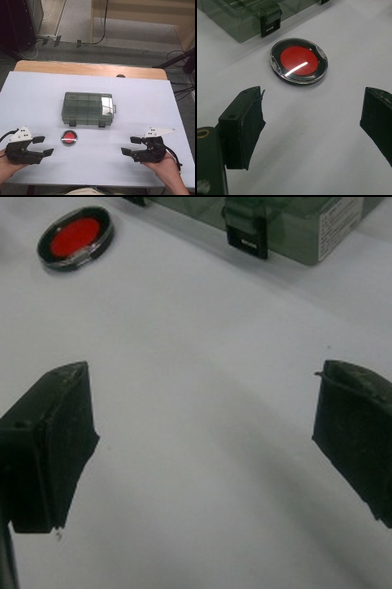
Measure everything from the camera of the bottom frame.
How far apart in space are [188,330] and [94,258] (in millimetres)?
107

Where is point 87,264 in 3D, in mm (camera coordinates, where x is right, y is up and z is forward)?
(-77, 91, 248)

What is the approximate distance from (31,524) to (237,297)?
15.5 centimetres

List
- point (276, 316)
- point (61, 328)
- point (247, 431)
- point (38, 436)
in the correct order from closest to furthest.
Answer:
point (38, 436), point (247, 431), point (276, 316), point (61, 328)

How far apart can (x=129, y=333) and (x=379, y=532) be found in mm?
152

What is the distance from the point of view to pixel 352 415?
8.9cm

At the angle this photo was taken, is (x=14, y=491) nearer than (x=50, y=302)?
Yes

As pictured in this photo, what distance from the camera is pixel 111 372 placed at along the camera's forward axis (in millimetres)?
191

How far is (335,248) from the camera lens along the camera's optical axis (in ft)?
0.630

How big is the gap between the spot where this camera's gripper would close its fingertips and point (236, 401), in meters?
0.052

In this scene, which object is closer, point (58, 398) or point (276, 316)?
point (58, 398)

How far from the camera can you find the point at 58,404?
77mm

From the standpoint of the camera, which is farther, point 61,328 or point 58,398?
point 61,328

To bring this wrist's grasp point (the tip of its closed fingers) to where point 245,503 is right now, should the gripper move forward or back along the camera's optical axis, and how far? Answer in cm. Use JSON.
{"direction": "forward", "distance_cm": 2.6}

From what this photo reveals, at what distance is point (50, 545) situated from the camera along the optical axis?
0.496 ft

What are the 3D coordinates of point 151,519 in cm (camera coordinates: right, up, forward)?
(-1.9, -5.2, 14.5)

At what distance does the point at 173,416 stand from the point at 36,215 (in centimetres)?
25.6

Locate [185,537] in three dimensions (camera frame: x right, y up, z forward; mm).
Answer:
(-4, -56, 138)

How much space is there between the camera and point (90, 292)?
231 mm

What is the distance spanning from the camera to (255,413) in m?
0.157

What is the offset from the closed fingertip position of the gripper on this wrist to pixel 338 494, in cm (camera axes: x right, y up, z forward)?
(4.9, -2.9, 1.9)

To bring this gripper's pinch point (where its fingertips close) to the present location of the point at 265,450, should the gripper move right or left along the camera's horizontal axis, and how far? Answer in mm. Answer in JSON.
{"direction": "right", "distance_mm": 25}

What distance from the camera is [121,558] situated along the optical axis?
14.0 cm

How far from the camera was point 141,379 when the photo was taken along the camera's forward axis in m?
0.184

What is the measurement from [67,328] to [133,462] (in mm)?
107

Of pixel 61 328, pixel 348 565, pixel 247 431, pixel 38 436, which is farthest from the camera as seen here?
pixel 61 328
